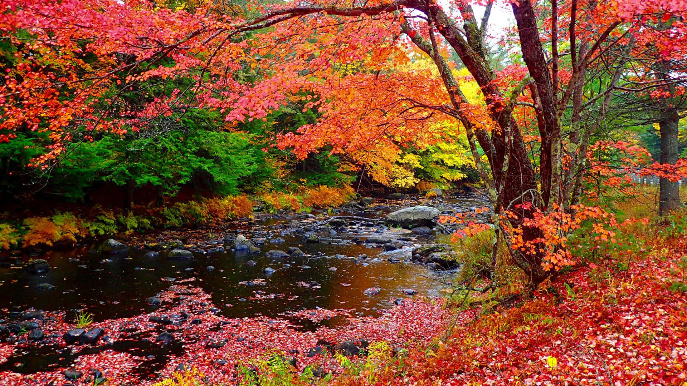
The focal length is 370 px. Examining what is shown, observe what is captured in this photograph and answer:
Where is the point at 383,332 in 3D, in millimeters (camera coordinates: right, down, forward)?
(769, 2710, 7191)

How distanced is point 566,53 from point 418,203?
842 inches

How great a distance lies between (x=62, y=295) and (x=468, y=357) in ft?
29.7

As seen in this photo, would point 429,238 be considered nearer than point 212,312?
No

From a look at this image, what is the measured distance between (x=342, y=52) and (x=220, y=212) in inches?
566

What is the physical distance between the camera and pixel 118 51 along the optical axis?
7348mm

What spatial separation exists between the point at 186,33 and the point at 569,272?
768 centimetres

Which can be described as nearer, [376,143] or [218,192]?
[376,143]

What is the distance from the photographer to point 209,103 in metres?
8.77

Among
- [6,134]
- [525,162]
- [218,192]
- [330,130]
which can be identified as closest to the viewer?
[525,162]

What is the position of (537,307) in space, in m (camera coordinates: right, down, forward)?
(2.97, 1.75, 5.64)

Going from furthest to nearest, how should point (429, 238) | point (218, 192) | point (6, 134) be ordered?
point (218, 192) > point (429, 238) > point (6, 134)

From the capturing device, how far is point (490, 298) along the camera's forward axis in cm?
675

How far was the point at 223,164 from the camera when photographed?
16.9m

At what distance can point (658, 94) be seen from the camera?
27.9ft

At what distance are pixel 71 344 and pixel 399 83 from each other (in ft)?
25.5

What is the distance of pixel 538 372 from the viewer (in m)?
3.98

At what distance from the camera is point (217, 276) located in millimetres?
10633

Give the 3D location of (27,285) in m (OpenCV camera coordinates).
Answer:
(-7.73, 2.27, 9.04)

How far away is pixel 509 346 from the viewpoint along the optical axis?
15.8 feet

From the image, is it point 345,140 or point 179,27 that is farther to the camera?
point 345,140

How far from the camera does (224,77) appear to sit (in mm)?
7512

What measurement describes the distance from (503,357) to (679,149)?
39.0 m
